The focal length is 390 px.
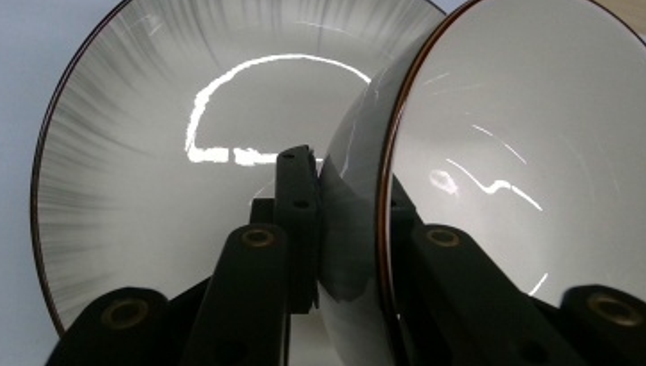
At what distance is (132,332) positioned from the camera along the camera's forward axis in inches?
2.09

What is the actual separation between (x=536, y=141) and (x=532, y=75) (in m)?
0.032

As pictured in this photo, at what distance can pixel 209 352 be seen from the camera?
48 mm

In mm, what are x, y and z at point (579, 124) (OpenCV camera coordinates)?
(93, -21, 145)

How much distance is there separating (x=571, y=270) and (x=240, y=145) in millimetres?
140

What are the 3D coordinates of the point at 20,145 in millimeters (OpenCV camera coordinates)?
(-100, -12, 122)

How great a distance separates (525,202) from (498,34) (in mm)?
80

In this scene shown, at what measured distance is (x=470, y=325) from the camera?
53 millimetres

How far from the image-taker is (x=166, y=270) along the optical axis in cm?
12.6

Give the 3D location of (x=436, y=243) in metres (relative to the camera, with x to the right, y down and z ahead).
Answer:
(0.021, 0.011, 0.072)

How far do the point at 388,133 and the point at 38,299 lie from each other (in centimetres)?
11.7

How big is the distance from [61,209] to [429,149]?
132 millimetres

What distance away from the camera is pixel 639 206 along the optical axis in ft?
0.462

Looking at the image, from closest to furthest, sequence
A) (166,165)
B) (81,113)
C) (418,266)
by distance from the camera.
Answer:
(418,266), (81,113), (166,165)

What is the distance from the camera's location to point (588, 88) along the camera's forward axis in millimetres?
133

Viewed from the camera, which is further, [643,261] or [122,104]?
[643,261]

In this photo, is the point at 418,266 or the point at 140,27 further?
the point at 140,27

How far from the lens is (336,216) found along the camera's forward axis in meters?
0.085

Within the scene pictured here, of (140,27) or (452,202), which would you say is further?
(452,202)

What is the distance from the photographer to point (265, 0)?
0.485ft

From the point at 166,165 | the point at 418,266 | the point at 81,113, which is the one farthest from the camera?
the point at 166,165

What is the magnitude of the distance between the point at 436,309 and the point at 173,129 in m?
0.108

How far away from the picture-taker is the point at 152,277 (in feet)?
0.406
